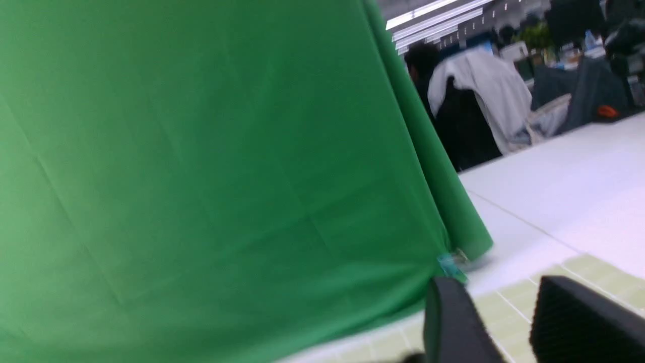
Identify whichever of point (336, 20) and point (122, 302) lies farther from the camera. point (122, 302)
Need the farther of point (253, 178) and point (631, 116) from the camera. point (631, 116)
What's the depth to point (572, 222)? roughly 0.815 meters
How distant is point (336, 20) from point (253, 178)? roughly 0.247 meters
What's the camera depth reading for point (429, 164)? roughly 0.688 meters
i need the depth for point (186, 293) roughly 0.711 meters
